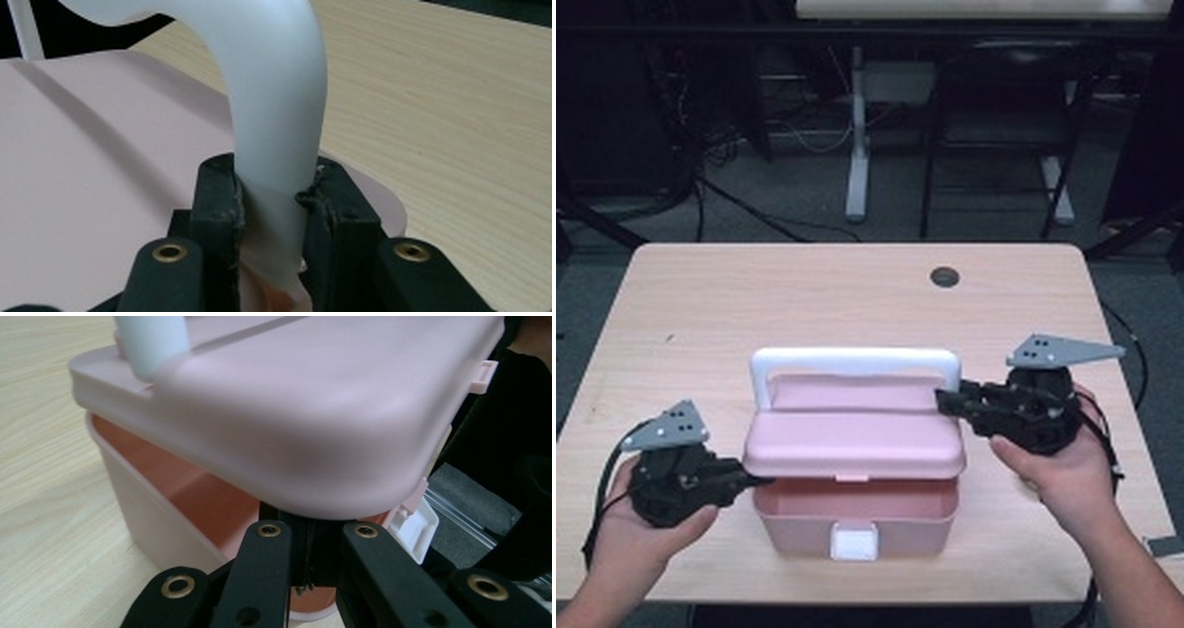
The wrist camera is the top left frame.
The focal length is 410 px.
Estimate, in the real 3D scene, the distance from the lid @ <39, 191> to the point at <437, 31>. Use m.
Somewhere around 0.488 metres.

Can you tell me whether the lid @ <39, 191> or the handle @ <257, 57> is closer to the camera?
Closer: the handle

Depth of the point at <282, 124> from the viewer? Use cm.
It's 8.0 centimetres away.

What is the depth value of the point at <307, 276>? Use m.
The point at <307, 276> sits about 0.088 metres away.

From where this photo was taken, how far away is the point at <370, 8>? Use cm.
Looks like 56.7 centimetres.

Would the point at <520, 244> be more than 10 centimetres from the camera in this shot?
Yes.

